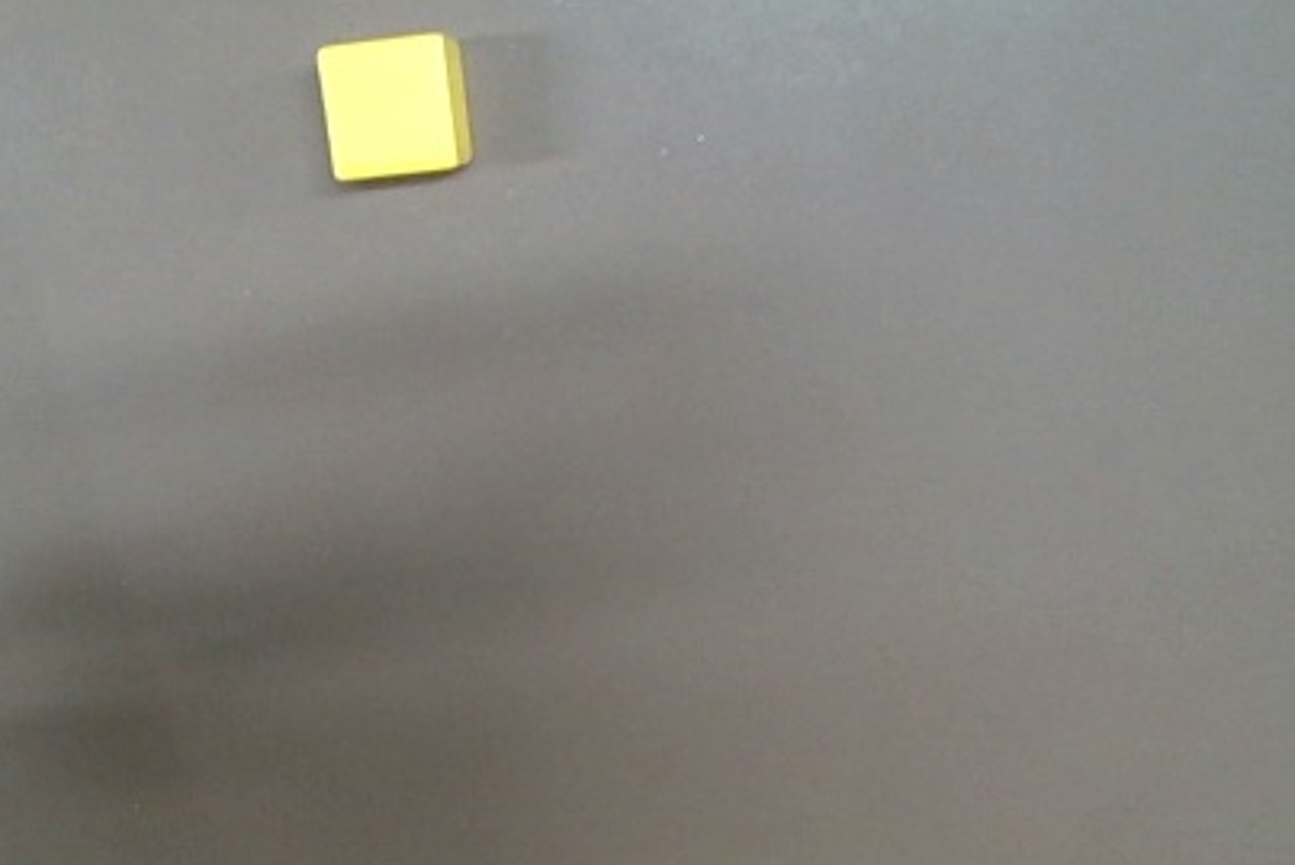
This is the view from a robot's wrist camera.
(1) What's the minimum gripper opening that fits around the block at <396, 107>, in cm?
Solution: 5.4
(2) From this vantage point, how far off is the block at <396, 107>, in cm?
Solution: 48.4
